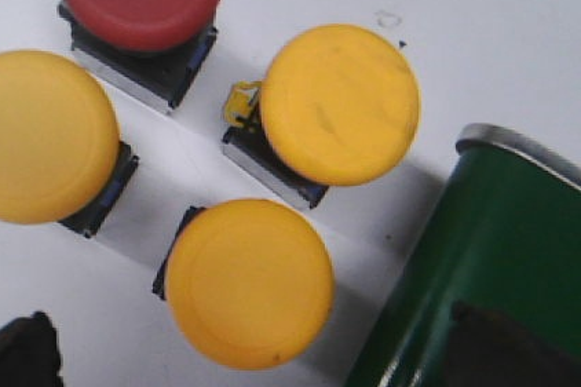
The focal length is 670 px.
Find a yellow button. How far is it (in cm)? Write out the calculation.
Position in the image: (28, 130)
Opposite edges: (27, 51), (27, 222)
Apparent size = 222 - 51 = 171 px
Real size ≈ 3.8 cm
Depth = focal length * real size / apparent size = 670 * 3.8 / 171 = 14.9 cm
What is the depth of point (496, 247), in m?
0.168
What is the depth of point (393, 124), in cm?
15.9
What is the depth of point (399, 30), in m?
0.242
